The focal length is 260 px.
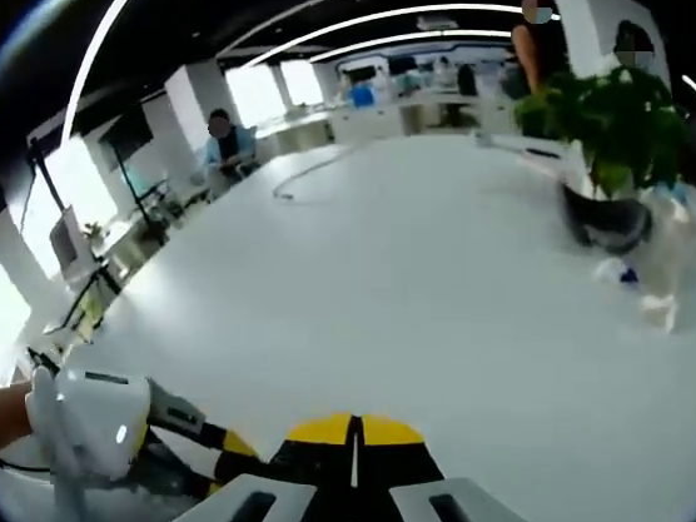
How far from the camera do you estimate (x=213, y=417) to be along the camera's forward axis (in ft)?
0.78

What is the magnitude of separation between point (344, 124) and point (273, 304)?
2620 millimetres

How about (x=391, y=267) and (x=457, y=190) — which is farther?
(x=457, y=190)

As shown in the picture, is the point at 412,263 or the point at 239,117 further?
the point at 239,117

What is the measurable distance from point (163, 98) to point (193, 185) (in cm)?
158.3

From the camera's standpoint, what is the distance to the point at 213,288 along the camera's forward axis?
446 millimetres

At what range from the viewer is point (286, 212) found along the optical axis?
0.62 metres

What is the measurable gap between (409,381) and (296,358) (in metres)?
0.13

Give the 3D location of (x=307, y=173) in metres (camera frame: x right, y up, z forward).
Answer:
(-0.135, 0.293, 0.840)

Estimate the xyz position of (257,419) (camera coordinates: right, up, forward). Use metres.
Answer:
(-0.096, -0.163, 0.227)

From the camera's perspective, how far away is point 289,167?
991mm

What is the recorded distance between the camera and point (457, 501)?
0.04 metres

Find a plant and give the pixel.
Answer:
[611, 127]

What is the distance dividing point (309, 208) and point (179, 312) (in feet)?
1.17

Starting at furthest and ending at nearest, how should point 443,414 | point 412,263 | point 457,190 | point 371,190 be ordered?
1. point 371,190
2. point 457,190
3. point 412,263
4. point 443,414

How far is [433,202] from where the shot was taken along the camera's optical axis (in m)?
0.48

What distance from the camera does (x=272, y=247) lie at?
1.633ft

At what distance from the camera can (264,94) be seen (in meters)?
4.22
